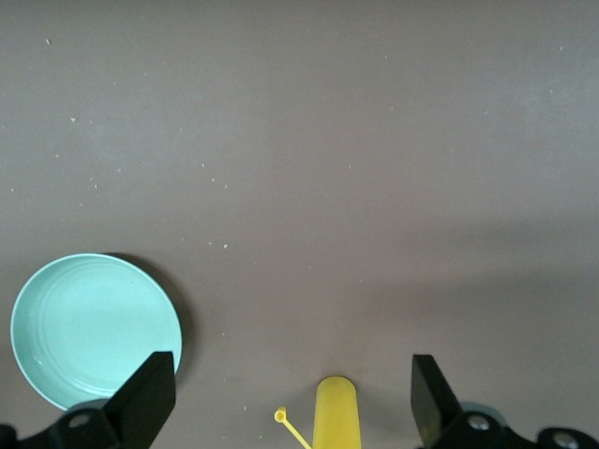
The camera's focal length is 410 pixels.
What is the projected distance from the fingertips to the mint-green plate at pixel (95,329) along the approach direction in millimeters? 309 mm.
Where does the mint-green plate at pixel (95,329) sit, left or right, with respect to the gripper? Left.
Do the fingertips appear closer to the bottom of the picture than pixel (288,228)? Yes.
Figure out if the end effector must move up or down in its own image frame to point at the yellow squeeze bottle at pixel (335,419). Down.
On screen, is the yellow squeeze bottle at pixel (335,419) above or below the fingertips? Below.
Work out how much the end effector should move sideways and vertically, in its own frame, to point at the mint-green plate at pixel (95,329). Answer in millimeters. Left 261 mm, then down 113 mm.
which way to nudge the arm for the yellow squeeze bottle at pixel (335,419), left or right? Right.
